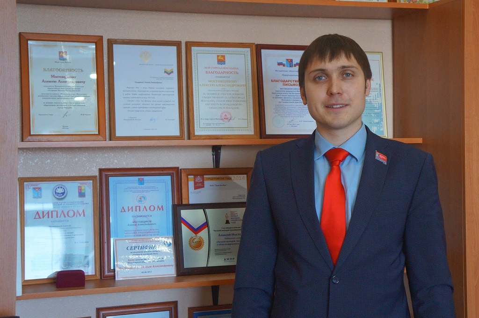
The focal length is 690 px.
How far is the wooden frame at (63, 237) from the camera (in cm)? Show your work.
Opposite edges: (52, 176), (52, 282)
Real size ≈ 32.4 cm
Size in the image = 282 - 176 = 106 px
Depth = focal length * real size / size in the image = 690 * 32.4 / 106 = 210.9 cm
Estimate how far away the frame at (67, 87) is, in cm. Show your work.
Opposite edges: (62, 34), (62, 140)
Real size ≈ 33.2 cm
Size in the image = 140 - 34 = 106 px
Depth = focal length * real size / size in the image = 690 * 33.2 / 106 = 216.1 cm
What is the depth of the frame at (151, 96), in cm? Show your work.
Opposite edges: (143, 39), (143, 140)
Real size ≈ 32.2 cm
Size in the image = 140 - 39 = 101 px
Depth = focal length * real size / size in the image = 690 * 32.2 / 101 = 220.0 cm
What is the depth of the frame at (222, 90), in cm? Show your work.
Opposite edges: (222, 42), (222, 139)
Real size ≈ 32.0 cm
Size in the image = 139 - 42 = 97 px
Depth = focal length * real size / size in the image = 690 * 32.0 / 97 = 227.6 cm
